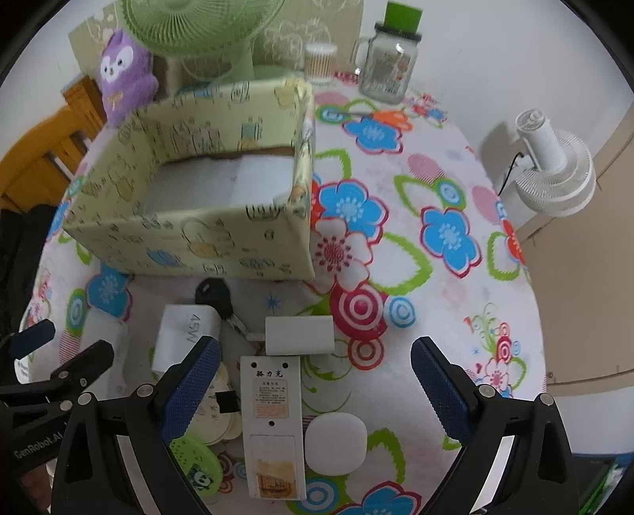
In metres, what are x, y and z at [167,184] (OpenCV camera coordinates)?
(-0.172, -0.101, 0.232)

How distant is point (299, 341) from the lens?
15.4 cm

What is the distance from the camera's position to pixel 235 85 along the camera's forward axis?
166 millimetres

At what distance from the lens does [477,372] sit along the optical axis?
0.18 metres

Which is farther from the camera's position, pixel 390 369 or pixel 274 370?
pixel 390 369

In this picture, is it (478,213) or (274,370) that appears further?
(478,213)

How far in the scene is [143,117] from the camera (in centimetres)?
17.2

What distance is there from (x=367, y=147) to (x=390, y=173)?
49 millimetres

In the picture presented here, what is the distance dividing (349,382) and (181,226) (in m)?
0.16

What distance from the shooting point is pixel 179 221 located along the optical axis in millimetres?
113

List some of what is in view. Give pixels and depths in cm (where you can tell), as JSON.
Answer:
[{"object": "purple plush", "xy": [125, 75]}, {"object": "small white block", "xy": [299, 336], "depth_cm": 15.5}, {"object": "flowered tablecloth", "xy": [436, 300], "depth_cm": 20.6}, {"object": "black key", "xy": [216, 297], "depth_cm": 19.2}, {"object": "rounded white puck", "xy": [337, 441], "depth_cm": 14.7}, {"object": "white fan", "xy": [555, 170]}]

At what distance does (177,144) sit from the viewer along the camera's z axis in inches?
8.28

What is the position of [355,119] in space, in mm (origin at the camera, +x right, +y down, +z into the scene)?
(59, -220, 300)

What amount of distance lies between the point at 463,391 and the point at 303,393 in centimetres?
13.5

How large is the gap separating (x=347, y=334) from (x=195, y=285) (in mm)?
140

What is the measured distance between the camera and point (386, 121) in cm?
30.3

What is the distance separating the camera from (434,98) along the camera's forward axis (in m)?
0.36

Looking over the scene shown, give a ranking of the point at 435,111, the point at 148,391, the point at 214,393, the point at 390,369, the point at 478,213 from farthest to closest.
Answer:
the point at 435,111 → the point at 478,213 → the point at 390,369 → the point at 214,393 → the point at 148,391
